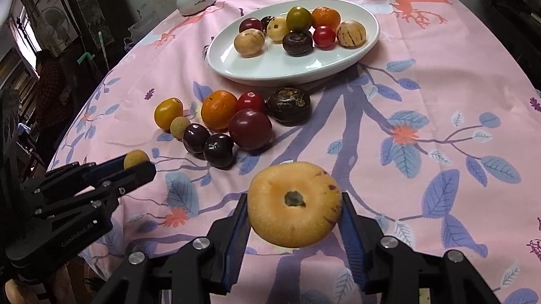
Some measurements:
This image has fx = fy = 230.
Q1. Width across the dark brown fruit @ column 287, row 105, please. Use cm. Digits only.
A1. 4.5

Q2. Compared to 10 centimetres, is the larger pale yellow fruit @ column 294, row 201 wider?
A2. No.

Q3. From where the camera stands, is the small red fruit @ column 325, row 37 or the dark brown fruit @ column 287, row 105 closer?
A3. dark brown fruit

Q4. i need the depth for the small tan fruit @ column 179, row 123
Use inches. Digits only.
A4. 9.5

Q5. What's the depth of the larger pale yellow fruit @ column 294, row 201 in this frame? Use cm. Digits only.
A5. 9.9

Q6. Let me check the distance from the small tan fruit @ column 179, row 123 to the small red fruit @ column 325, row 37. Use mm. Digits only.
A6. 217

